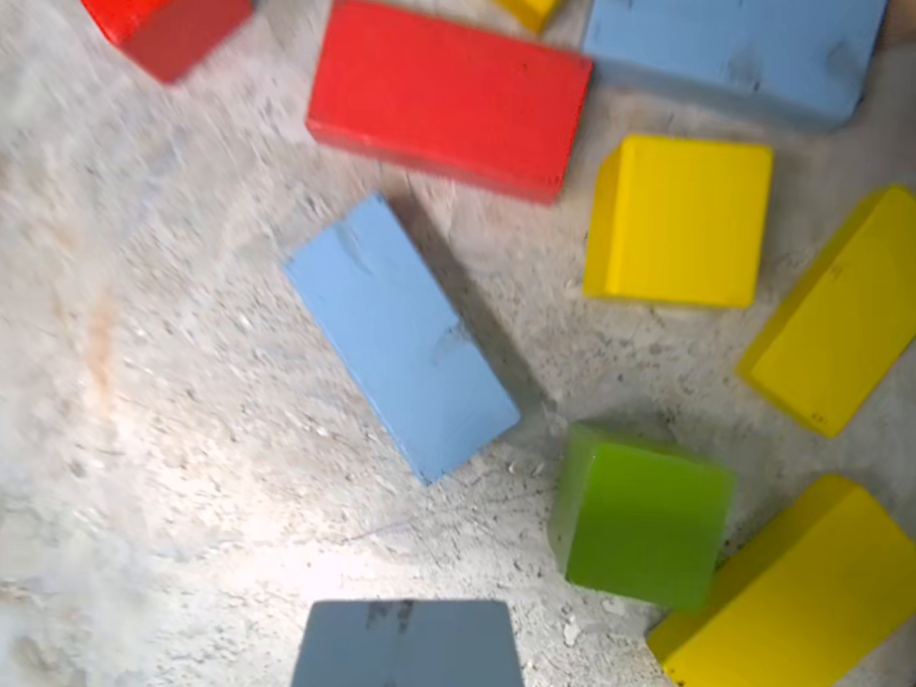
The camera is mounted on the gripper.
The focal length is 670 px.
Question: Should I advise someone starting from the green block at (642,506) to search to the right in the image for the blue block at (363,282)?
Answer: no

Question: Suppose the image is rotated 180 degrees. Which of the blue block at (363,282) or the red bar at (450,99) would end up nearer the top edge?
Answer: the blue block

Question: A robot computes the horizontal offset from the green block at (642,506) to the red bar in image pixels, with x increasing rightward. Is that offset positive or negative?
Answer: negative

